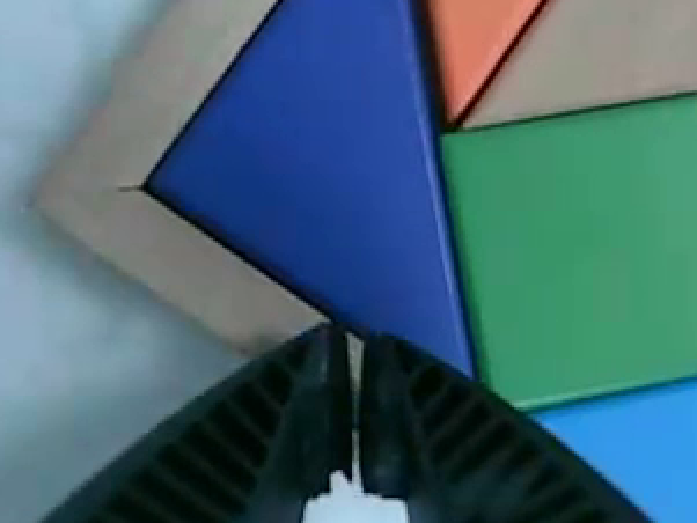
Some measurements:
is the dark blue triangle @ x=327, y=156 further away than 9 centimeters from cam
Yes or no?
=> Yes
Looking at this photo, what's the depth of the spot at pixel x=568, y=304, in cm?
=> Somewhere near 12.8 centimeters.
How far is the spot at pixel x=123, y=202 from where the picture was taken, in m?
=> Close to 0.127 meters.
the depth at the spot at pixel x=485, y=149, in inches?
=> About 5.0 inches.
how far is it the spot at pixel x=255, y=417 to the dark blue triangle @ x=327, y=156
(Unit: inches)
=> 1.4 inches
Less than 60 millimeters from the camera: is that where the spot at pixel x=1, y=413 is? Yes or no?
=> No
